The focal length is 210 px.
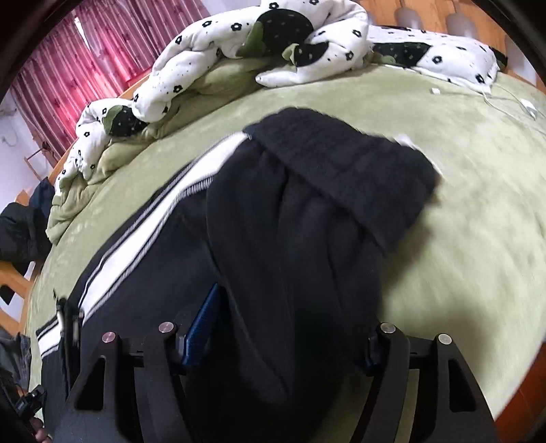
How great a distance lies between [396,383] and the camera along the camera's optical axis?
0.150ft

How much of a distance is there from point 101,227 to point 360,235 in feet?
1.54

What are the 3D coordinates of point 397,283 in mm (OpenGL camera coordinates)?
(68, -28, -102)

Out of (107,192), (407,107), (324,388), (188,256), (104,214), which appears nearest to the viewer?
(324,388)

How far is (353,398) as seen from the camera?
2.93 inches

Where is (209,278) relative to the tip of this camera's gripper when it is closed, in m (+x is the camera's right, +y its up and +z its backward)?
(-0.045, 0.006, 0.000)

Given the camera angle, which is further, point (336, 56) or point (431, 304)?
point (336, 56)

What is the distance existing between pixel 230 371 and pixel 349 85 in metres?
0.45

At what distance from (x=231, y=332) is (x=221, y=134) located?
33.5 centimetres

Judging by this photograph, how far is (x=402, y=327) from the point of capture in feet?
0.28

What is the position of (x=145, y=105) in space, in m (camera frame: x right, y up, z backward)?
(-0.355, 0.342, -0.409)

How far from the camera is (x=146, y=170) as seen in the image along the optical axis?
398mm

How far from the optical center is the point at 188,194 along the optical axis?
0.16 m

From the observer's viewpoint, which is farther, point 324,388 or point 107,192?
point 107,192

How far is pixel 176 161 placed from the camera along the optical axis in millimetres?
345

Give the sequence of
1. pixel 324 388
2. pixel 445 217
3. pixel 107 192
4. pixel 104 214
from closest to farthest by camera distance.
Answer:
pixel 324 388 → pixel 445 217 → pixel 104 214 → pixel 107 192

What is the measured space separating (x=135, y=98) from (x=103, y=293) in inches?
21.54

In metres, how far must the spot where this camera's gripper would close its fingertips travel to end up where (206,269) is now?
0.05

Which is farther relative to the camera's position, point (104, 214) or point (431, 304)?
point (104, 214)

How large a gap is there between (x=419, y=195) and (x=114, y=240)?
0.29m

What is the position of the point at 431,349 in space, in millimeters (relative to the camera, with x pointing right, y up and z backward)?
(64, -48, -59)

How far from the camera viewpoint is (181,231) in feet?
0.51

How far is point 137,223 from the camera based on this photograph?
0.18m

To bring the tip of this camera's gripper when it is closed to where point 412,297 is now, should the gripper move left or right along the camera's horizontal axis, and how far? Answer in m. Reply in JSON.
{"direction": "right", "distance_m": 0.073}

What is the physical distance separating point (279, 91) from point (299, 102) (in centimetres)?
13.6

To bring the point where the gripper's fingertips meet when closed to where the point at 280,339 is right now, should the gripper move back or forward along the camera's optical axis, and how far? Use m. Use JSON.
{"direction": "back", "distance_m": 0.033}

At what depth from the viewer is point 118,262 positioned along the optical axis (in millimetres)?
172
